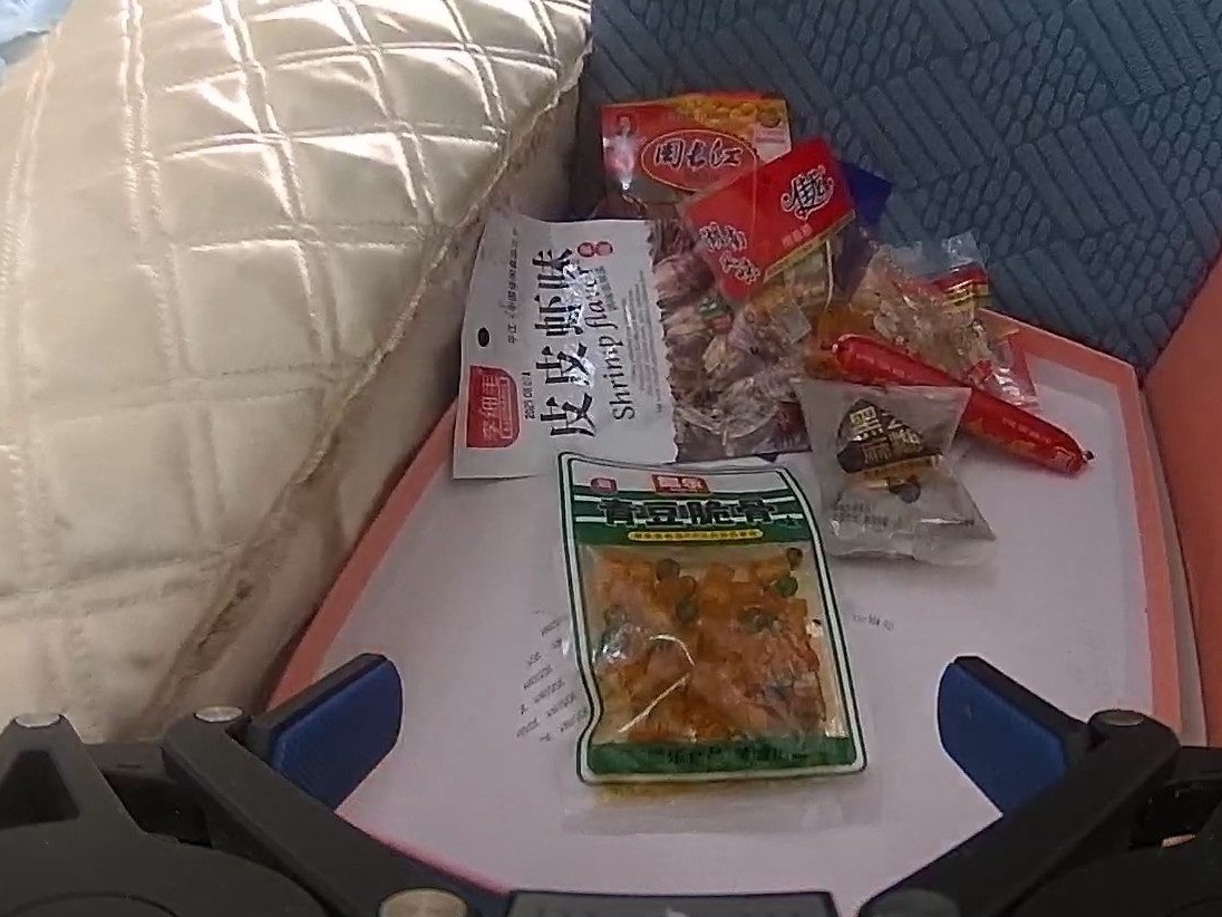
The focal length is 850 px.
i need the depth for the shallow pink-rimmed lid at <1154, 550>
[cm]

35.2cm

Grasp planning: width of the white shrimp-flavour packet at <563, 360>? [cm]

9.0cm

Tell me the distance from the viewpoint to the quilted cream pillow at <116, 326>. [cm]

19.4cm

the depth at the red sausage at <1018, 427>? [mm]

382mm

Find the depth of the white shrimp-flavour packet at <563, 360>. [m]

0.362m

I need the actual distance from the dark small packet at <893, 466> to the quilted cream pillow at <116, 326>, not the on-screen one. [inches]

11.5in

